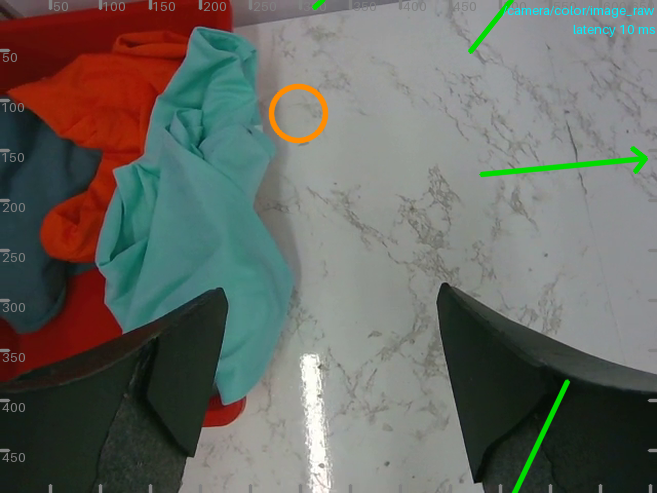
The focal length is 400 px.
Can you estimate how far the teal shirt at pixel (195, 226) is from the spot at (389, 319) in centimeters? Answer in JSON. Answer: {"value_cm": 21.2}
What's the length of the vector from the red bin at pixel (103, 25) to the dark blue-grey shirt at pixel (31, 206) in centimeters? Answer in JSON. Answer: {"value_cm": 20.8}
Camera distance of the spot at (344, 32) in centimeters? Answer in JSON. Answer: {"value_cm": 49.0}
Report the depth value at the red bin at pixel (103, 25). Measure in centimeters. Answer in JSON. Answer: {"value_cm": 42.8}
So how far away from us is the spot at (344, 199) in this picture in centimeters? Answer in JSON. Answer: {"value_cm": 44.7}
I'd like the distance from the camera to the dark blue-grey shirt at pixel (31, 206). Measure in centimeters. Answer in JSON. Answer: {"value_cm": 40.2}
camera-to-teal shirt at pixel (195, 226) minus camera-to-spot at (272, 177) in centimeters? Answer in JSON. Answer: {"value_cm": -9.9}
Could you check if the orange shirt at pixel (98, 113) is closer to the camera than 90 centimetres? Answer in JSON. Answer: {"value": true}
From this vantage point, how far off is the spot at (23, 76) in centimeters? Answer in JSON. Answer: {"value_cm": 46.1}
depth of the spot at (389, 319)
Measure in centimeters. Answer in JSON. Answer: {"value_cm": 41.7}
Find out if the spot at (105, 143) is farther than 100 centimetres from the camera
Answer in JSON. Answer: {"value": false}
